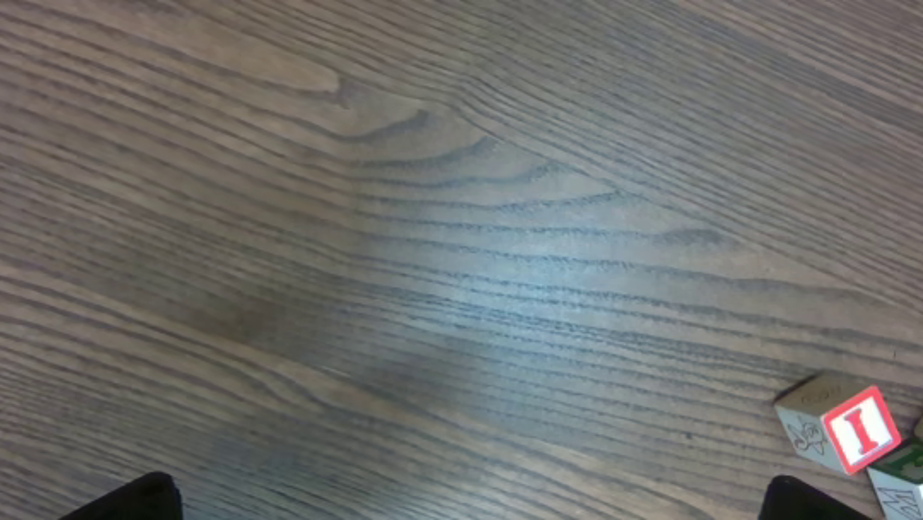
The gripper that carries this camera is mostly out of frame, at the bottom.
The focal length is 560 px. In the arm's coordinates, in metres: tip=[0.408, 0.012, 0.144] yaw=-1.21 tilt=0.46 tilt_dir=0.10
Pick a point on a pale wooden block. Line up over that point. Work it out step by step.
Pale wooden block: pixel (833, 411)
Going straight down, the gripper lands at: (413, 382)
Error right in the picture ≈ 0.177 m
Error up in the picture ≈ -0.009 m
Picture right, in the arm's axes = (cos(yaw), sin(yaw)) = (cos(-1.21), sin(-1.21)) = (0.353, -0.936)
Picture up, in the arm's axes = (-sin(yaw), cos(yaw)) = (0.936, 0.353)
Move = error right · picture right + error up · picture up = 0.177 · (0.353, -0.936) + (-0.009) · (0.936, 0.353) = (0.054, -0.169) m
Target = tip + move = (0.408, 0.012) + (0.054, -0.169) = (0.462, -0.157) m
Distance to move = √(0.054² + (-0.169)²) = 0.177 m
Lined up before moving (within 0.02 m)? 0.177 ≥ 0.02, so no
